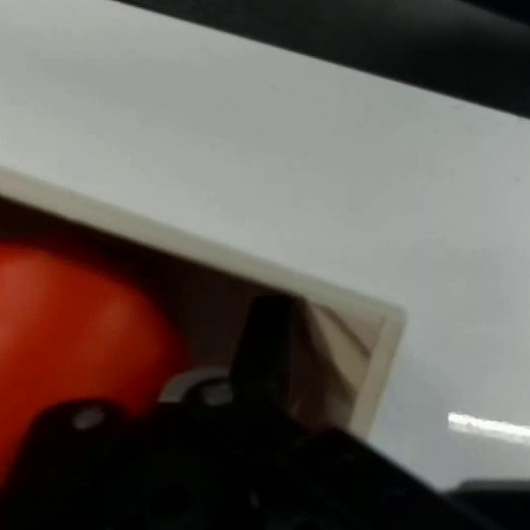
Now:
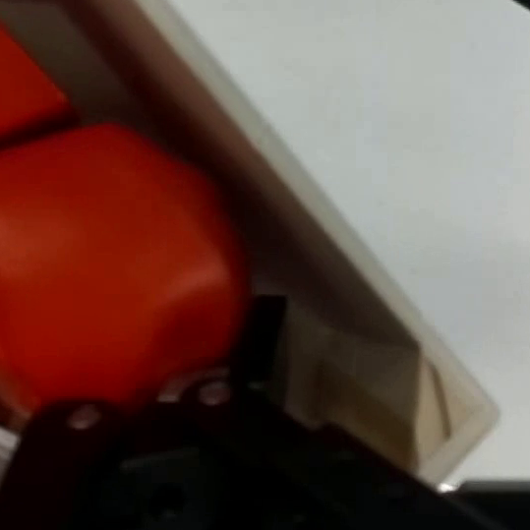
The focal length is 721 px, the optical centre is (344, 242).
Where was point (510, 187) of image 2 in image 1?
out of view
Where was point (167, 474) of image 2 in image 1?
on the gripper
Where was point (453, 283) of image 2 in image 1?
out of view
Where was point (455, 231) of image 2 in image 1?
out of view
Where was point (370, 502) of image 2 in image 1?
on the gripper
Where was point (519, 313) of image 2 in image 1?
out of view
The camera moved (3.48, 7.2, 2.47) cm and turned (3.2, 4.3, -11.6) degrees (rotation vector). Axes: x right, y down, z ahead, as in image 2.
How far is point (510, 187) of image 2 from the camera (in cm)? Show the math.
In image 1: out of view, so can't triangulate
Estimated depth ~ 19.1 cm
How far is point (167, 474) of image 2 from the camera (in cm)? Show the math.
In image 1: it moves with the camera, so can't triangulate
Estimated depth ~ 11.2 cm
